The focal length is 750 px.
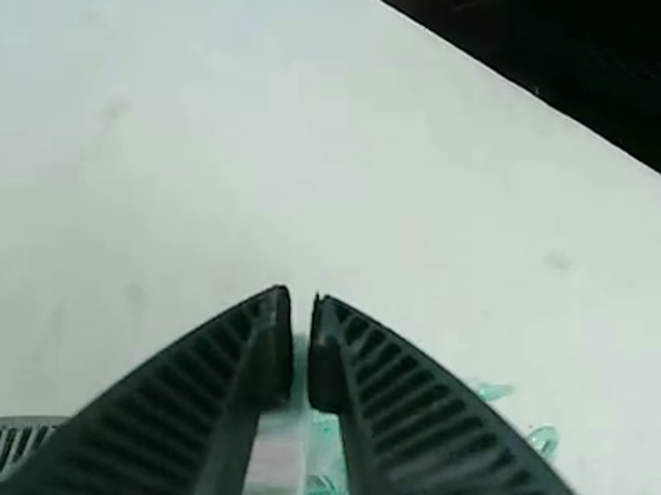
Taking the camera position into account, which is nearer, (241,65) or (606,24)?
(241,65)

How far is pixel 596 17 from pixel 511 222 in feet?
1.077

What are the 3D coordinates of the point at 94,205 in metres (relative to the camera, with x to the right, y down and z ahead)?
(-0.138, -0.025, 0.443)

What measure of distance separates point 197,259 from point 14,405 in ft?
0.393

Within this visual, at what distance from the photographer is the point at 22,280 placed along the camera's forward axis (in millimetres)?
413

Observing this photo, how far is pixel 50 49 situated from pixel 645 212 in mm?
408

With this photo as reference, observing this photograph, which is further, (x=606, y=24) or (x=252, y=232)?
(x=606, y=24)

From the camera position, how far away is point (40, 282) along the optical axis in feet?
1.359

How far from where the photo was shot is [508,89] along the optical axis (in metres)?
0.533

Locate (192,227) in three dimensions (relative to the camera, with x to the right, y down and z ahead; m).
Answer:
(-0.081, -0.012, 0.446)

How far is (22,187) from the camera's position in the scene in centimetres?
44.1

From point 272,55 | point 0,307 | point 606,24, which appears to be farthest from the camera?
point 606,24

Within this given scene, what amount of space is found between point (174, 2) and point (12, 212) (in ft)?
0.653

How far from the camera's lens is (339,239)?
456 mm

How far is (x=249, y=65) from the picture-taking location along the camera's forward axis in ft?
1.687

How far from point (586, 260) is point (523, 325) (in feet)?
0.217

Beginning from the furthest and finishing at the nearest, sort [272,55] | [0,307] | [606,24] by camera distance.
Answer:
[606,24] → [272,55] → [0,307]

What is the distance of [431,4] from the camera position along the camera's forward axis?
172.5cm

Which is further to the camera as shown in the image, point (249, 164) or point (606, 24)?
point (606, 24)

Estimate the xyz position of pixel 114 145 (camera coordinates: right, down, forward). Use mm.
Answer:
(-134, -63, 466)

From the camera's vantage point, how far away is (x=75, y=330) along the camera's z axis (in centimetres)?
40.5

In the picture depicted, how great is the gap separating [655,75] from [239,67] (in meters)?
0.397

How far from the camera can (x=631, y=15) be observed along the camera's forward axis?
669mm
